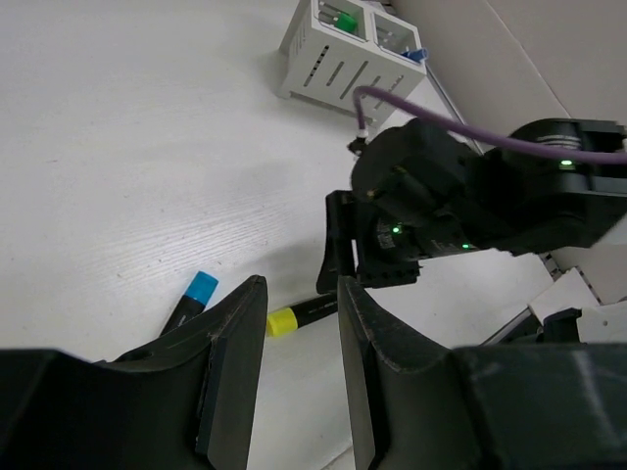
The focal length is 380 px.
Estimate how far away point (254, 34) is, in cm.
62.4
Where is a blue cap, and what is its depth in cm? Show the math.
Position in the image: (201, 289)
Edge pixels: (195, 299), (208, 274)
Span in pixels = √((208 − 195)² + (299 − 274)²) = 28 px
True span ≈ 3.1 cm
Depth = focal length × true span / span in pixels = 380 × 3.1 / 28 = 42.1 cm
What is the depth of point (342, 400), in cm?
44.7
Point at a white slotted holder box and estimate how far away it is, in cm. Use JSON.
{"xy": [331, 61], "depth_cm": 53.5}
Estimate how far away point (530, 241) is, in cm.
25.2
